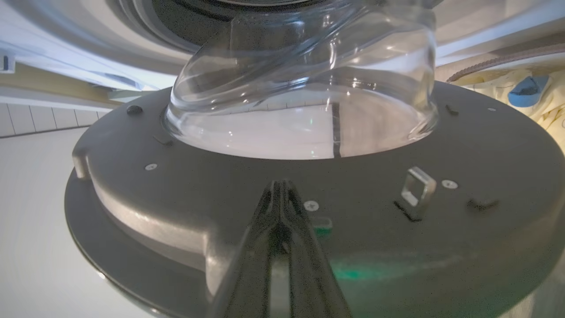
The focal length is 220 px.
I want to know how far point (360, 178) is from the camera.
11.4 cm
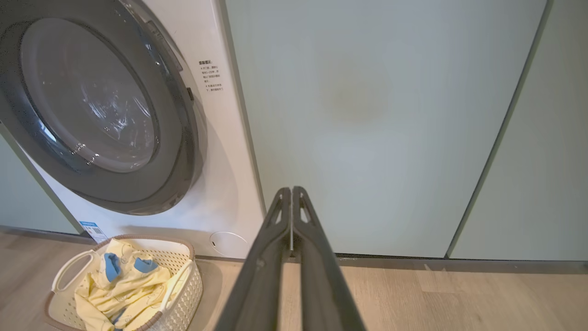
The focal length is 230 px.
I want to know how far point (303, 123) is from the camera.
38.6 cm
